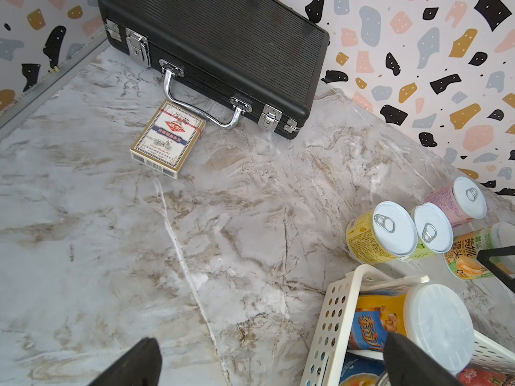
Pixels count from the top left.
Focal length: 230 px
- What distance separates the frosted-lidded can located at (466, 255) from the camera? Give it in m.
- Roughly 0.387 metres.
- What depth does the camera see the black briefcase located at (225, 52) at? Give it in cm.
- Roughly 32.3 centimetres.
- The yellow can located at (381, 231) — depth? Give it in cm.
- Maybe 31.3 centimetres.
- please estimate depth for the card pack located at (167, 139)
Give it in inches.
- 11.7 inches, roughly.
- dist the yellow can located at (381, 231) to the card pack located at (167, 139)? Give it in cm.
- Approximately 30.2 centimetres.
